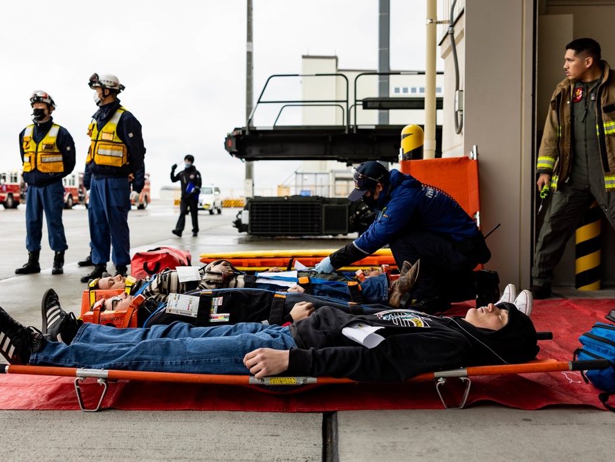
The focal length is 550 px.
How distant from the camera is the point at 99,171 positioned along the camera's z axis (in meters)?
6.13

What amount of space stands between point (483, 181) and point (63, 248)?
5.04 m

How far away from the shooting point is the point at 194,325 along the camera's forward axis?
3.06 metres

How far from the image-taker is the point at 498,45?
16.9ft

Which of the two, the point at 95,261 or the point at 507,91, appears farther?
the point at 95,261

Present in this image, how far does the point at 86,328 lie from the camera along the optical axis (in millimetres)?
2801

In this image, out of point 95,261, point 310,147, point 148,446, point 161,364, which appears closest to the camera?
point 148,446

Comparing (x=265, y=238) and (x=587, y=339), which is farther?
(x=265, y=238)

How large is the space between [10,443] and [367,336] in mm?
1462

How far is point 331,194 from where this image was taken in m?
24.1

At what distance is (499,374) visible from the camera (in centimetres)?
259

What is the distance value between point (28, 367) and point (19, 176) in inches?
1245

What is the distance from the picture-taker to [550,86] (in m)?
5.61

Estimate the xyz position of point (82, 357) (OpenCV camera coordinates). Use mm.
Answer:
(-1021, 575, 2507)

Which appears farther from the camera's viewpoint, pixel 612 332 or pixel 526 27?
pixel 526 27

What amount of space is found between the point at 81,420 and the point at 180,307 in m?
0.89

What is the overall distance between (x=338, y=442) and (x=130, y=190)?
5057 millimetres

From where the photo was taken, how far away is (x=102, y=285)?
147 inches

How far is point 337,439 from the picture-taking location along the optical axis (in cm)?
212

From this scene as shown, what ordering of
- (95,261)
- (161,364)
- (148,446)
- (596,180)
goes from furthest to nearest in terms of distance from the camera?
1. (95,261)
2. (596,180)
3. (161,364)
4. (148,446)

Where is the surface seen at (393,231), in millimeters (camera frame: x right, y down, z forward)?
(638, 0, 4115)

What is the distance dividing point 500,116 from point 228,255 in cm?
295

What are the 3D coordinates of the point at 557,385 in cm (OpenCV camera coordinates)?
(122, 75, 270)
